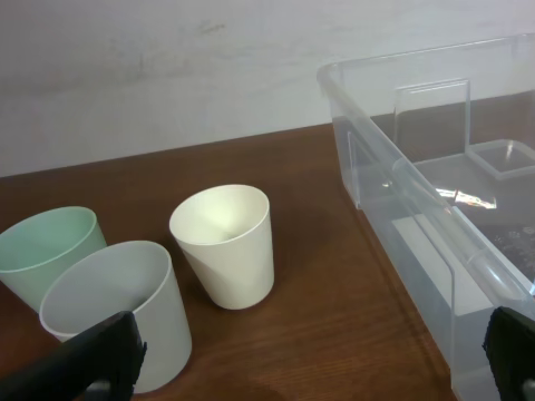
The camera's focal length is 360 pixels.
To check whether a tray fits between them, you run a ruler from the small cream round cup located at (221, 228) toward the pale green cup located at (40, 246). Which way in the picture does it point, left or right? left
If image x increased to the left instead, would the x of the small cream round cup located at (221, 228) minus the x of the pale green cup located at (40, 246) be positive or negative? negative
